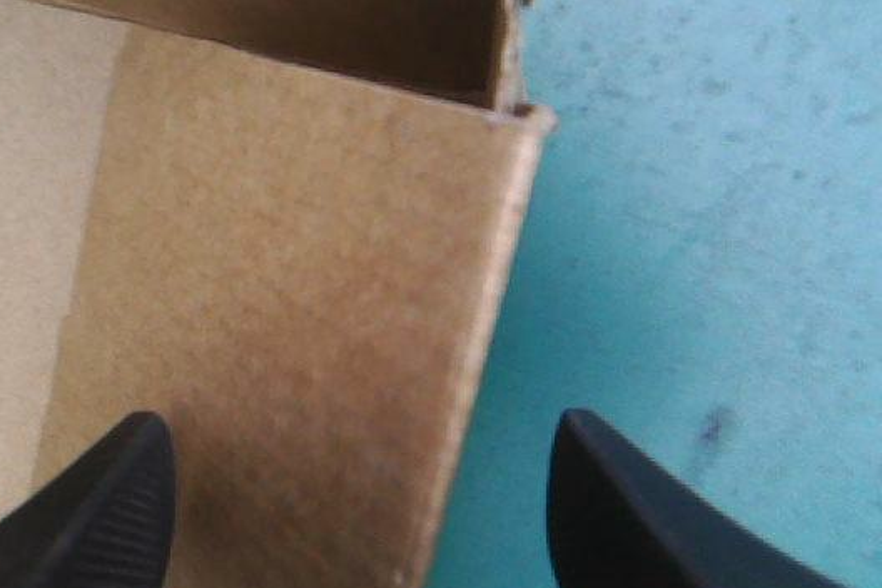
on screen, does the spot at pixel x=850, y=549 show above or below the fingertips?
Below.
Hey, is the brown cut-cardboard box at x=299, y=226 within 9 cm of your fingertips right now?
Yes.
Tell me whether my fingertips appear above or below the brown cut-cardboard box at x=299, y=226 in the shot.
Below.
